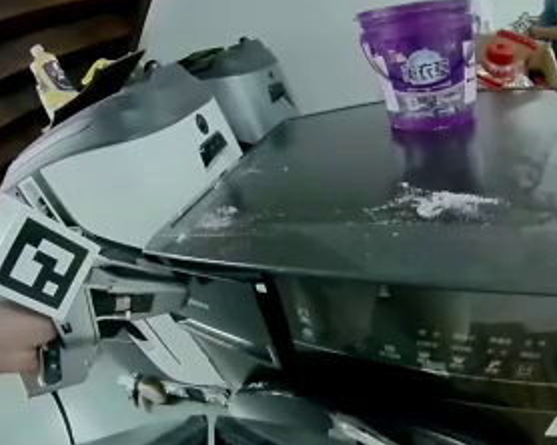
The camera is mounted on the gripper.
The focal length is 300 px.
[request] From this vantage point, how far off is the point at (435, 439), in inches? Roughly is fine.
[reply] around 10 in
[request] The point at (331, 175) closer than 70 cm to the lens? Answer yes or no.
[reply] yes
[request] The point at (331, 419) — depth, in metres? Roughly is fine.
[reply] around 0.29 m
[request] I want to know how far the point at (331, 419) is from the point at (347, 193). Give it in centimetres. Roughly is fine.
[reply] around 26 cm
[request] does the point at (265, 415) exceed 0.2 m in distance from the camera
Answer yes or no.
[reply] yes
